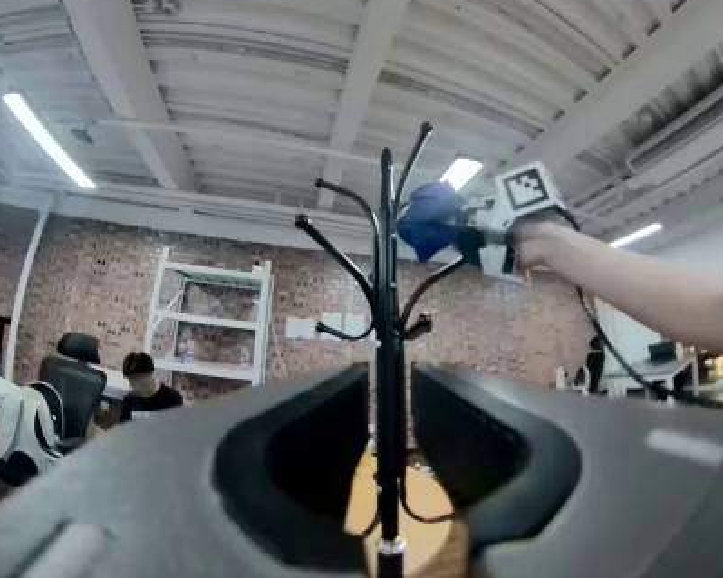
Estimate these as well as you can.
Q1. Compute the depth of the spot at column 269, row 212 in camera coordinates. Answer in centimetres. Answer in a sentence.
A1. The depth of the spot at column 269, row 212 is 243cm.

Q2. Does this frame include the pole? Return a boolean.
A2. true

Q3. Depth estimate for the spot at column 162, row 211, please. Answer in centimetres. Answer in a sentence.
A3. The camera is separated from the spot at column 162, row 211 by 246cm.

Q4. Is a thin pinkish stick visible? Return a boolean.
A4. false

